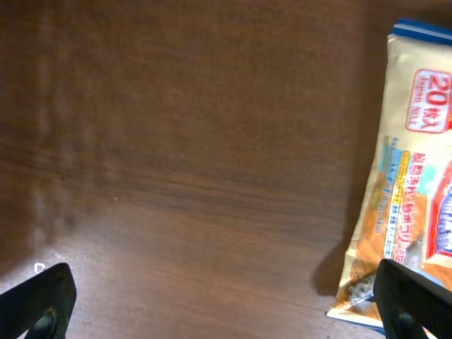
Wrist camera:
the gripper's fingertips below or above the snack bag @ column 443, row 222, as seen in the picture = below
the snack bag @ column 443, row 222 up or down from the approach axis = down
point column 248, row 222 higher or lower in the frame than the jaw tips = higher
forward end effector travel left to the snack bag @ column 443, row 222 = 9.8 centimetres
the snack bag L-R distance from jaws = 14.6 centimetres to the right
